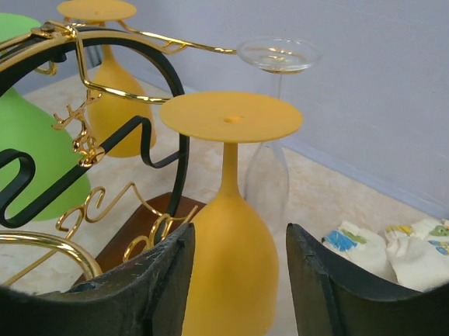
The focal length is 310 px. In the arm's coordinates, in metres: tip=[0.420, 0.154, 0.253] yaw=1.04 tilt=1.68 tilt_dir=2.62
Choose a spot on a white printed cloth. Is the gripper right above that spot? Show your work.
White printed cloth: at (404, 248)
Going straight down, the gripper lands: below the image
Offset right in the image ≈ 0.206 m
Offset up in the image ≈ 0.122 m
Image right, in the arm's axes = (cos(yaw), sin(yaw)) = (cos(1.04), sin(1.04)) = (0.506, 0.862)
Image up, in the arm's axes = (-sin(yaw), cos(yaw)) = (-0.862, 0.506)
Move = offset right * image right + offset up * image up = 0.206 * (0.506, 0.862) + 0.122 * (-0.862, 0.506) = (-0.001, 0.239) m
Target = tip + move = (0.420, 0.154) + (-0.001, 0.239) = (0.419, 0.393) m
Distance to move = sqrt((-0.001)^2 + 0.239^2) = 0.239 m
Lined up (within 0.02 m)? 0.239 >= 0.02, so no
